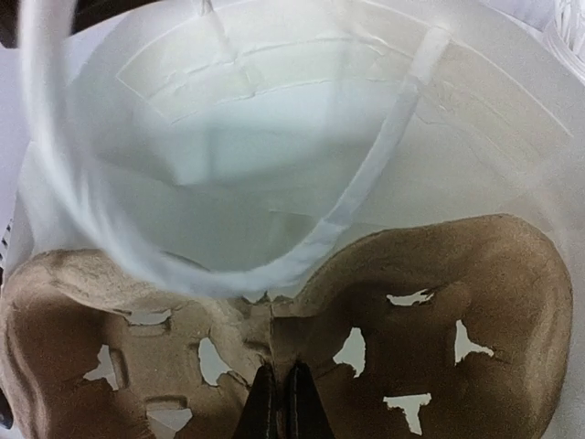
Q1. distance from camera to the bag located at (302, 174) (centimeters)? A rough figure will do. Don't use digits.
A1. Seventeen centimetres

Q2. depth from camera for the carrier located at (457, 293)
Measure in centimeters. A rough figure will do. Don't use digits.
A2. Eleven centimetres

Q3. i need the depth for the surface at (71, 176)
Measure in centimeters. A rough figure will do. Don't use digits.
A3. Seventeen centimetres

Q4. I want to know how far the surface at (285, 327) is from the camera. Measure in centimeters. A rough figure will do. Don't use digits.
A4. Nine centimetres

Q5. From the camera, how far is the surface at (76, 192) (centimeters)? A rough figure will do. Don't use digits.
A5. Seventeen centimetres

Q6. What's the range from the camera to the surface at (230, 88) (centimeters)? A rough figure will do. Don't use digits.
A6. Eighteen centimetres

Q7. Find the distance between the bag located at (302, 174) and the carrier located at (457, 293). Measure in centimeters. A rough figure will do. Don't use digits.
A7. Ten centimetres

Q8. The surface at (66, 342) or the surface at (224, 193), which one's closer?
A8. The surface at (66, 342)

